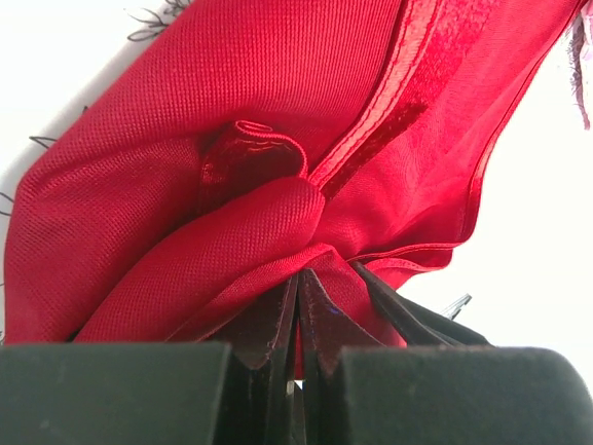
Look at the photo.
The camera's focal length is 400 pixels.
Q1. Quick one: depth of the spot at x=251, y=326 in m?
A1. about 0.087 m

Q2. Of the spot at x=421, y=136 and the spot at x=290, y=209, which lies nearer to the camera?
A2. the spot at x=290, y=209

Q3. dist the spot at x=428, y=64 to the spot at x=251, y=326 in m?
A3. about 0.110 m

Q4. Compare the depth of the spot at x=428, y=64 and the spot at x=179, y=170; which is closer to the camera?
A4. the spot at x=179, y=170

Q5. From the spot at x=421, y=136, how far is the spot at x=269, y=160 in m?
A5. about 0.084 m

